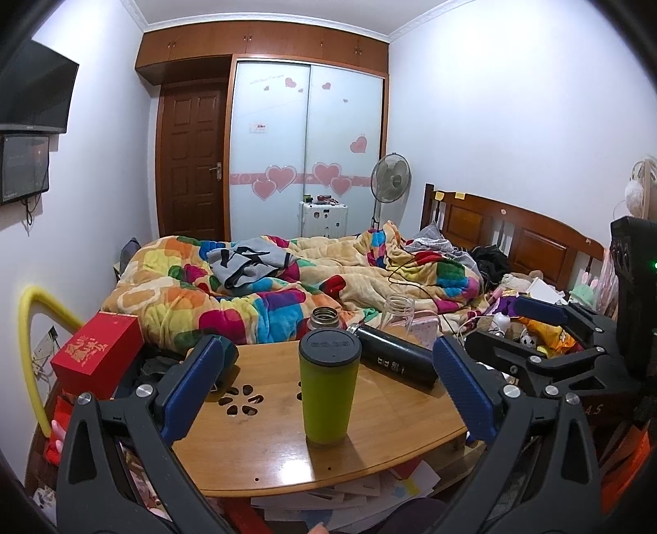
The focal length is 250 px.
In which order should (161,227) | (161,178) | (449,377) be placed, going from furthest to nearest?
(161,227)
(161,178)
(449,377)

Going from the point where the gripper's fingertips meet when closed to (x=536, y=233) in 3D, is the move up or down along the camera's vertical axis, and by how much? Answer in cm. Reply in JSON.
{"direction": "up", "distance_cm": 20.1}

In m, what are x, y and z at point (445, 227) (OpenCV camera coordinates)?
(0.843, -0.278, 1.681)

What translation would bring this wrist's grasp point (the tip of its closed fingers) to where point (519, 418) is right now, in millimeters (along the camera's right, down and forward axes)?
(62, 15, -78)

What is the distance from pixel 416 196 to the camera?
6.624 ft

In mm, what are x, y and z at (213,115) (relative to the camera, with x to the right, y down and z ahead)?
(-1287, -1670, 2235)

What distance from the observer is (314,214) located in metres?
1.963

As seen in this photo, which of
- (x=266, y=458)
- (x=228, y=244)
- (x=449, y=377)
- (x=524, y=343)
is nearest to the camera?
(x=449, y=377)

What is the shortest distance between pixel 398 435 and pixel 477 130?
1717 millimetres

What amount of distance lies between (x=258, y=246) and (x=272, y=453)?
0.928 metres

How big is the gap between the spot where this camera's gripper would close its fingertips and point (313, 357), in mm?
117

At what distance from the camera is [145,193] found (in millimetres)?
2203

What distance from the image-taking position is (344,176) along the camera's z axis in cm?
237.9

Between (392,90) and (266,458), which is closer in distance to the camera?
(266,458)

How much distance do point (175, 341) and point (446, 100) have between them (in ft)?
7.048

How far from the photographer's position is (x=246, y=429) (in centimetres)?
31.1

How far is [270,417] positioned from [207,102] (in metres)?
3.024

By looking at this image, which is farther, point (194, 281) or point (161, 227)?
point (161, 227)

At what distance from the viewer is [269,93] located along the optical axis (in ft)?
6.149

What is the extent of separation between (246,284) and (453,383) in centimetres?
86.4

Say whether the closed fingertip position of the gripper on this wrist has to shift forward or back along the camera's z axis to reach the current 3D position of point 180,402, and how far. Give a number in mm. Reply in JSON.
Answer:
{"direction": "back", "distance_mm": 59}

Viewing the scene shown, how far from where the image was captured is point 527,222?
3.377 feet

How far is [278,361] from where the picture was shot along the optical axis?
47.5cm

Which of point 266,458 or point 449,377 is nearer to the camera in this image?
point 449,377

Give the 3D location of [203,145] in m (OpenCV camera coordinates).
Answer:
(-1.402, -1.338, 2.334)

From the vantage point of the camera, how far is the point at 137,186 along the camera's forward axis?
76.61 inches

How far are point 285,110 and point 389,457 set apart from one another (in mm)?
2460
